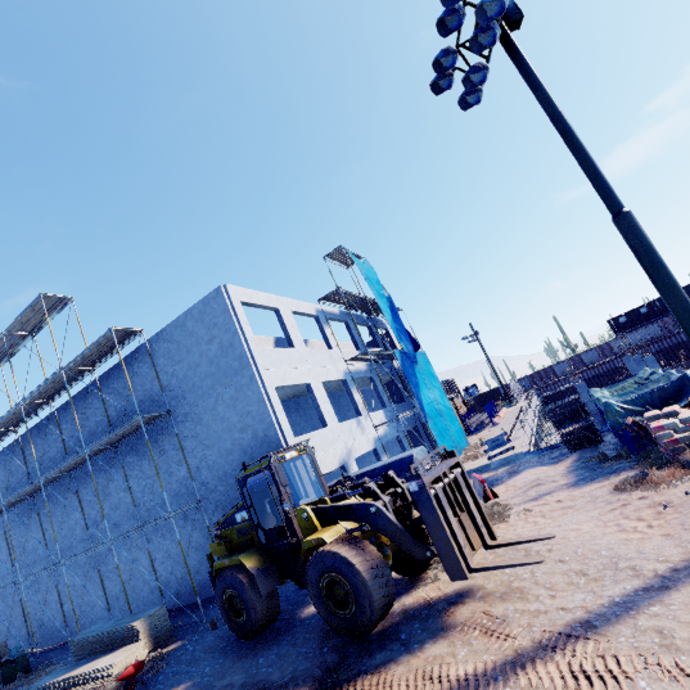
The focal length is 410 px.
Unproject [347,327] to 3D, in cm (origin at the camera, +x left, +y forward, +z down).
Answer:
(-7, 2721, -109)

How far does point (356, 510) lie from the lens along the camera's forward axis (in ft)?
30.6

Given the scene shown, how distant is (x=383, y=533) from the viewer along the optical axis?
8.93 metres

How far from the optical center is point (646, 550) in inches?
304

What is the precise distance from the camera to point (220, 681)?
9144 mm

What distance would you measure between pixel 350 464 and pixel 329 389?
955 cm

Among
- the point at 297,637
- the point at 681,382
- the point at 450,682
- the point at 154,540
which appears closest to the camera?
the point at 450,682

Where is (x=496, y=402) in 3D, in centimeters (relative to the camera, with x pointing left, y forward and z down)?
(-2009, 5628, 797)

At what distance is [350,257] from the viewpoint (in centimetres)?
3074

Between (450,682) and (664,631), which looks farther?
(450,682)

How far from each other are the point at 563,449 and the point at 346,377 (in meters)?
10.8

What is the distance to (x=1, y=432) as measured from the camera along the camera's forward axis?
22.1 metres

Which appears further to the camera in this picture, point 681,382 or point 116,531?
point 116,531

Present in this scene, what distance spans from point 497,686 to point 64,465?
19940 mm

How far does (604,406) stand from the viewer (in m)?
13.5

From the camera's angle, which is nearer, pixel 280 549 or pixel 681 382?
pixel 280 549

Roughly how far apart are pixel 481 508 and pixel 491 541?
0.69 metres

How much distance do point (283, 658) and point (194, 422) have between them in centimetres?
1046

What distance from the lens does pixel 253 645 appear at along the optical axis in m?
10.4

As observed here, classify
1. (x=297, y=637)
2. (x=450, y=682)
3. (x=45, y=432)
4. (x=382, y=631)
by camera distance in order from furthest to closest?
1. (x=45, y=432)
2. (x=297, y=637)
3. (x=382, y=631)
4. (x=450, y=682)

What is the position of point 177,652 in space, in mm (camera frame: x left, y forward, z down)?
(5255, 12219, 9650)

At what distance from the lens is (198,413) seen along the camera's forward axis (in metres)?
17.3

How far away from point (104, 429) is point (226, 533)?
1129 cm
